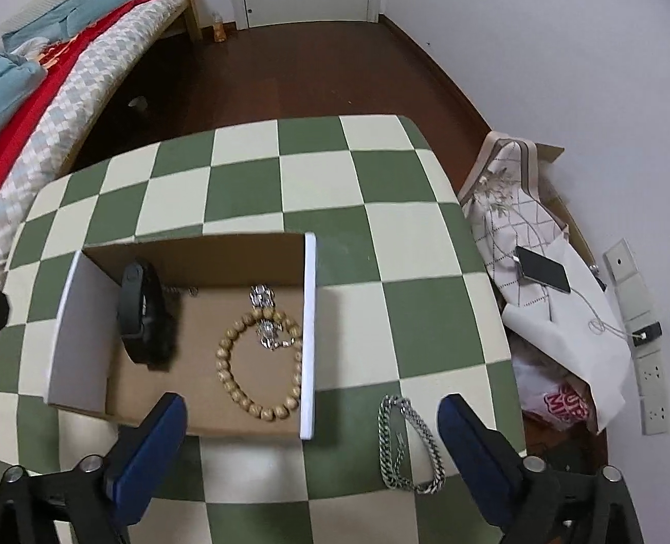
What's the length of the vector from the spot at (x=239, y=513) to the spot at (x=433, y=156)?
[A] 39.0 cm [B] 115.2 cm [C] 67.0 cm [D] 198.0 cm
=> A
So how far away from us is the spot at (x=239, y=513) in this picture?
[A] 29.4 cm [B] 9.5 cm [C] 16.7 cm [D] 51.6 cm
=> C
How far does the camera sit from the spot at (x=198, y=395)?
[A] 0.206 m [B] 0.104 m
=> A
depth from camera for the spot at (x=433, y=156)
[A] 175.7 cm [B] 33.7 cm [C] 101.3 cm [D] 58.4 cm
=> B
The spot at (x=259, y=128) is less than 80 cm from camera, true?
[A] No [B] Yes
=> B
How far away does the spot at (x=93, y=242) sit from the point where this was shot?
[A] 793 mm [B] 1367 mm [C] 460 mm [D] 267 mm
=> D
